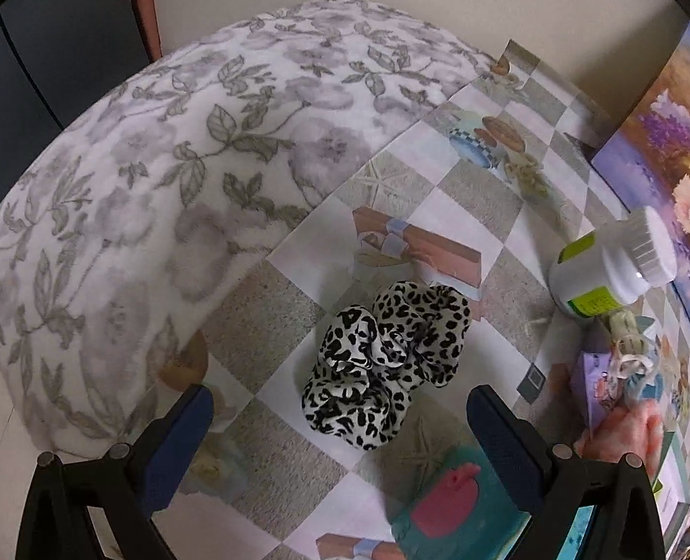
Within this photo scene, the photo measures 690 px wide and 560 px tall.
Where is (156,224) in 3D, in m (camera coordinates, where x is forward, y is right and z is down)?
(0.175, -0.128, -0.040)

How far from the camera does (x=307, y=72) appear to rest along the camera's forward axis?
0.812 feet

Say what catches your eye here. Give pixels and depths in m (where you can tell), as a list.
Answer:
- checkered tablecloth (461, 194): 0.214 m
- floral pillow (157, 184): 0.186 m
- leopard-print scrunchie (387, 363): 0.138 m
- white bottle (608, 268)

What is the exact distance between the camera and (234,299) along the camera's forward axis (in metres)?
0.165

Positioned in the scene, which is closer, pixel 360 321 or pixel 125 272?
pixel 360 321

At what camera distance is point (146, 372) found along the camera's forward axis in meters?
0.143

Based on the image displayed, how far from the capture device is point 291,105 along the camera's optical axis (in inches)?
8.88

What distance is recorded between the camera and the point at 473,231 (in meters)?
0.203

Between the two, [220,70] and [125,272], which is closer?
[125,272]

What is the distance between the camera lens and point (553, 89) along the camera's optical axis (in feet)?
0.915

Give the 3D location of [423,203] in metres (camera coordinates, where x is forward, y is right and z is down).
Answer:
(0.205, 0.056, -0.054)

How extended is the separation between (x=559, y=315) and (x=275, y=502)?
23.6cm

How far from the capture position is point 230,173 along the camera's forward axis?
195mm

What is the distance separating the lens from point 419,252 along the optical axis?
191 millimetres

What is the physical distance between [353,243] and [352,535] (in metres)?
0.179

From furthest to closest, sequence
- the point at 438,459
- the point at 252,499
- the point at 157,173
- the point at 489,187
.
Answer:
the point at 489,187 > the point at 157,173 > the point at 438,459 > the point at 252,499

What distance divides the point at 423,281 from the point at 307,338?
0.259 feet

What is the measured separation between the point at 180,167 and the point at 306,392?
0.184 m
